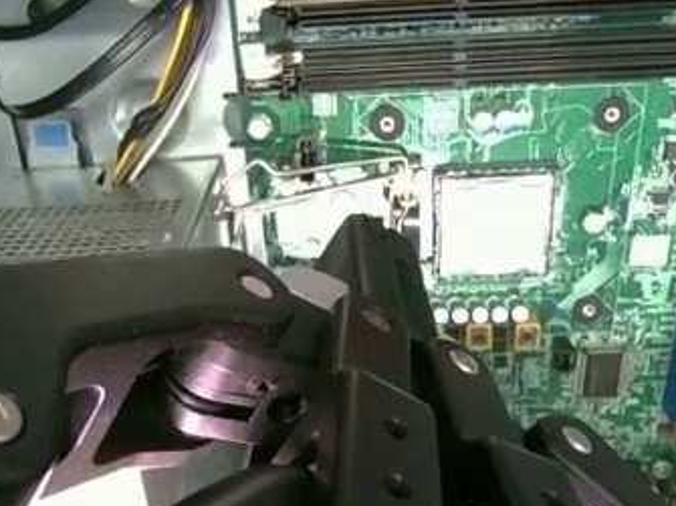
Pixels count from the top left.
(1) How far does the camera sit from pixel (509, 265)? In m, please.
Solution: 0.294 meters.
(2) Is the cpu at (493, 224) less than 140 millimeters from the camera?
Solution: No.
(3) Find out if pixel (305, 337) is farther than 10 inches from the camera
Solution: No.
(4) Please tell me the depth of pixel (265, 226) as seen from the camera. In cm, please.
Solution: 29.4 centimeters.
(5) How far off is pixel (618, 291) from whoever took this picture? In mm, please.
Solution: 302 millimeters.
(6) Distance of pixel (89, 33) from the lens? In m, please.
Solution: 0.274 meters.
